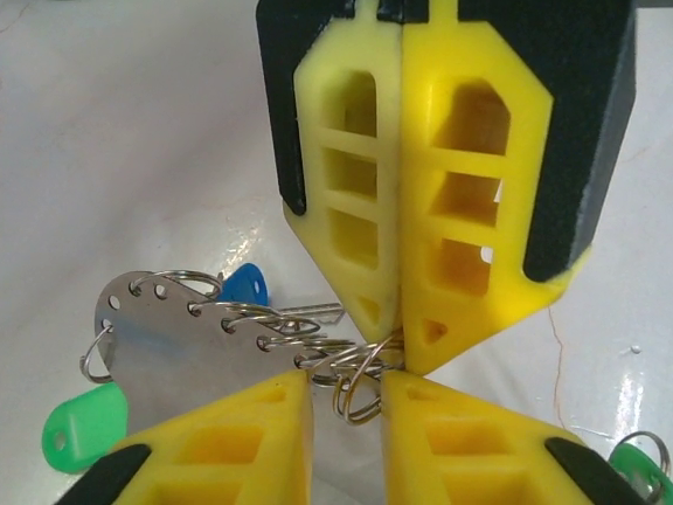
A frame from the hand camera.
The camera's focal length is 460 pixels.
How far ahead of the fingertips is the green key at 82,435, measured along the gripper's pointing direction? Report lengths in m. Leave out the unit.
0.031
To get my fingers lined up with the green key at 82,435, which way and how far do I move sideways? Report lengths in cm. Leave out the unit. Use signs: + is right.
-8.3
